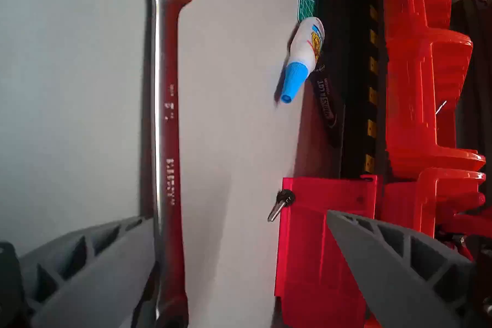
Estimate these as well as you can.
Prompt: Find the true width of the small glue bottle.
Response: In reality, the small glue bottle is 1.0 inches wide.

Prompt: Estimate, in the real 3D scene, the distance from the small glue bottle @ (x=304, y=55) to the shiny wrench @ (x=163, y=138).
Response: The actual distance between the small glue bottle and the shiny wrench is close to 6.4 inches.

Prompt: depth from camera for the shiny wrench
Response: The camera is separated from the shiny wrench by 4.2 inches.

